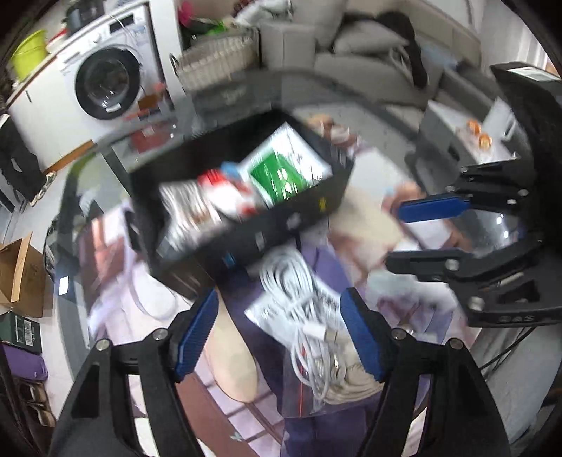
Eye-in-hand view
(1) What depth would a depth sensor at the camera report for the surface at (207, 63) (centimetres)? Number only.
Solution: 70.5
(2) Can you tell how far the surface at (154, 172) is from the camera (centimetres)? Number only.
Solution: 17.9
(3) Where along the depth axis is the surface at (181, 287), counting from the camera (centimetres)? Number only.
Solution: 14.7
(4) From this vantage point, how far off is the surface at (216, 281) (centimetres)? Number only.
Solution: 17.6
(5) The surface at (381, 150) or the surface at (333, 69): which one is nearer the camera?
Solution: surface at (381, 150)
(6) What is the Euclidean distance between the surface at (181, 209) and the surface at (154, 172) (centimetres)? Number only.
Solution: 5.7
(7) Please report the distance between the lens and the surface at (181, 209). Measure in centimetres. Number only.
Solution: 16.7
